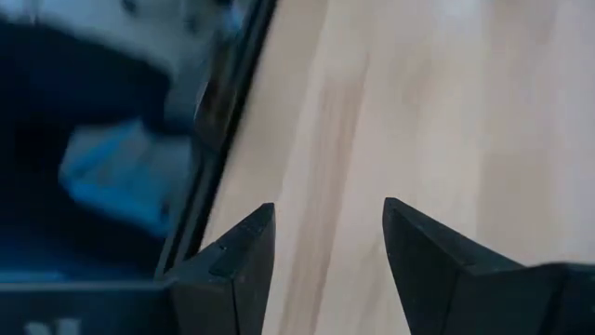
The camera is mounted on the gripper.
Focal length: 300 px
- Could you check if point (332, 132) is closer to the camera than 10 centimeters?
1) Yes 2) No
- 2)
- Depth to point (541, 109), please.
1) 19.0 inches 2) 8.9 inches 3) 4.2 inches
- 2)
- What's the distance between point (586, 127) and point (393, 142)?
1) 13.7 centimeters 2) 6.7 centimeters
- 1)
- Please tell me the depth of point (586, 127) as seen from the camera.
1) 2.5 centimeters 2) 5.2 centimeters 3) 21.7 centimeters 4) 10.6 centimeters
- 3)
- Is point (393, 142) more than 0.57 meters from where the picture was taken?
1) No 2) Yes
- 1)
